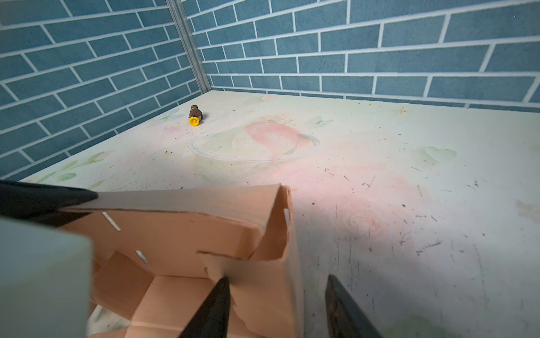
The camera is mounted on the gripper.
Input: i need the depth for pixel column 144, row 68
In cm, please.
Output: I'd say 60.9 cm.
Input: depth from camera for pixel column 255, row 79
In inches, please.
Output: Maybe 23.6 in.
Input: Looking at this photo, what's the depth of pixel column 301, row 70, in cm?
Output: Roughly 48.7 cm.
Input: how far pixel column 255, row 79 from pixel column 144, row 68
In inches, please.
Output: Straight line: 14.2 in.
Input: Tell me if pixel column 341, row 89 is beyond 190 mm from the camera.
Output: Yes
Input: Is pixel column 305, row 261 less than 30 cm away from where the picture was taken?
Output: Yes
